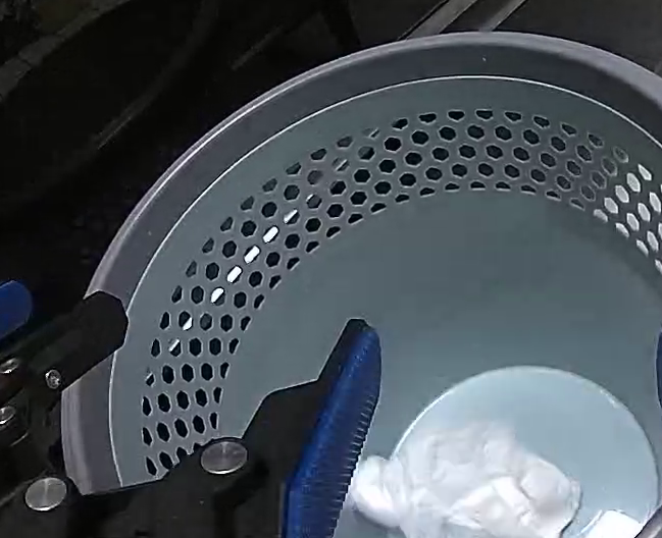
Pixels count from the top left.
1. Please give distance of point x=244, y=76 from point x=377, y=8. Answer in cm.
About 10.5 cm apart.
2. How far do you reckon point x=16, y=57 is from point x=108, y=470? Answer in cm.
approx 19.3 cm
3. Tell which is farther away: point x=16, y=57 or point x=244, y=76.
Point x=244, y=76 sits farther back.
